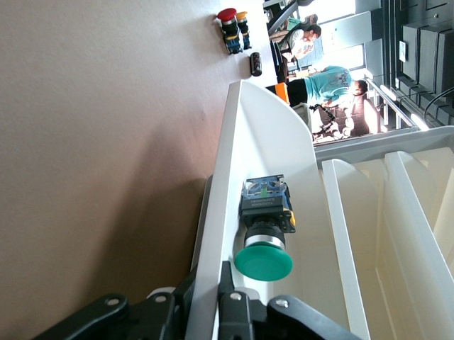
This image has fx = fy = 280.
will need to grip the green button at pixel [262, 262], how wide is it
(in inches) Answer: My estimate is 1.5 inches.
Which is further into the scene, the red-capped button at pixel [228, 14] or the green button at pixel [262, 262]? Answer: The red-capped button is the farther one.
